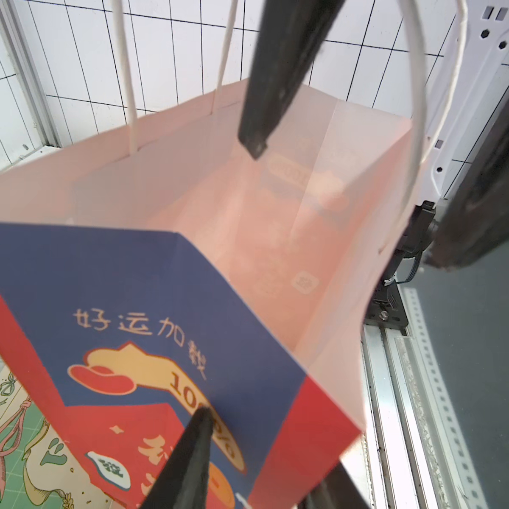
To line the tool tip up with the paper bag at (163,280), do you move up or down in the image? It's up.
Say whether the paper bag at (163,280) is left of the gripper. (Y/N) Y
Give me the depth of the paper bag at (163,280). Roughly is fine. Approximately 8 cm.
